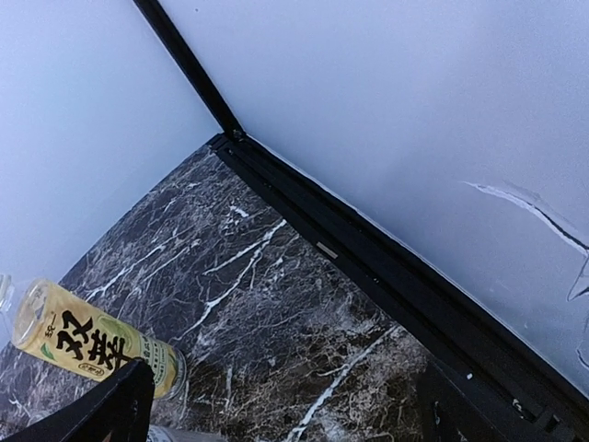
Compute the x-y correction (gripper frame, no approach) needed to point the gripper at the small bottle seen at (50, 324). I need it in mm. You'd move 168 mm left and 53 mm down.
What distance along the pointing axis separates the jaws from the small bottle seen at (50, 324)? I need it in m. Roughly 0.061 m.
